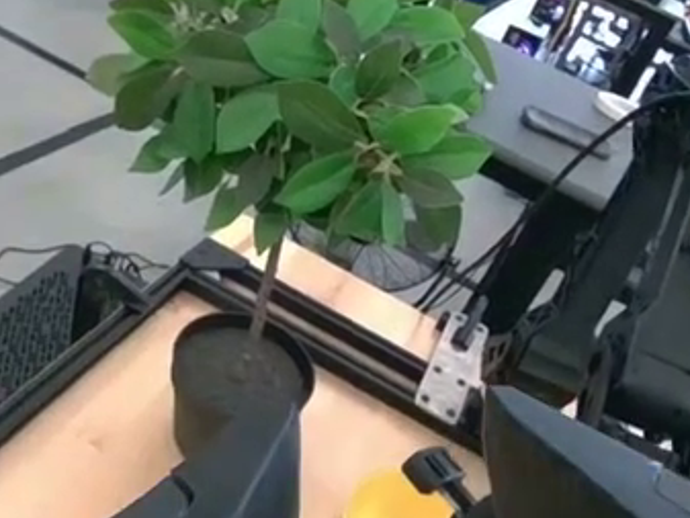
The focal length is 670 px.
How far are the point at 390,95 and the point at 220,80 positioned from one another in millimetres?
81

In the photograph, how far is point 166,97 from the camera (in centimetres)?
35.1

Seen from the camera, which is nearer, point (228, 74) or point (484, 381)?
point (228, 74)

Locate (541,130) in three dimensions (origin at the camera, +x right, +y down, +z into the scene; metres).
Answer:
(0.320, -0.210, 1.107)

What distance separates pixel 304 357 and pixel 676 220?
306 mm

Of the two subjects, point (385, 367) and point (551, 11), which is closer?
point (385, 367)

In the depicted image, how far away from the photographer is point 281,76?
30.8 centimetres

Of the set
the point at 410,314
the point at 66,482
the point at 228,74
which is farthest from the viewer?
the point at 410,314

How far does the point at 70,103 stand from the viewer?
102.24 inches

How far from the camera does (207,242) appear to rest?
0.782 meters

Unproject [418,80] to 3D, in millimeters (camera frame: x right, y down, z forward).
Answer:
(35, -84, 321)

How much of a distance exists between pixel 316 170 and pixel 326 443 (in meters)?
0.389

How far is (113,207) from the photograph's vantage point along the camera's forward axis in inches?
86.09

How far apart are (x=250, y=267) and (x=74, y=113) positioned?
2082mm

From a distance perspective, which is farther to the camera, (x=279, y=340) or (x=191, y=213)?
(x=191, y=213)

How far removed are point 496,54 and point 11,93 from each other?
1957mm

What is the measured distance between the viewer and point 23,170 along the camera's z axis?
216.6 cm

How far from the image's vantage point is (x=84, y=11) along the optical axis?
3.290 metres

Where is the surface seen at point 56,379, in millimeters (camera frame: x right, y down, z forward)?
(-253, 106, 565)

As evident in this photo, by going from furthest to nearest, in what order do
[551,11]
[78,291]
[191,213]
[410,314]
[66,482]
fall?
[551,11], [191,213], [410,314], [78,291], [66,482]

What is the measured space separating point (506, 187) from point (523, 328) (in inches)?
17.59

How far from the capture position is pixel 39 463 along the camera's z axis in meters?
0.511

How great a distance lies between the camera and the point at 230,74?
0.315 meters
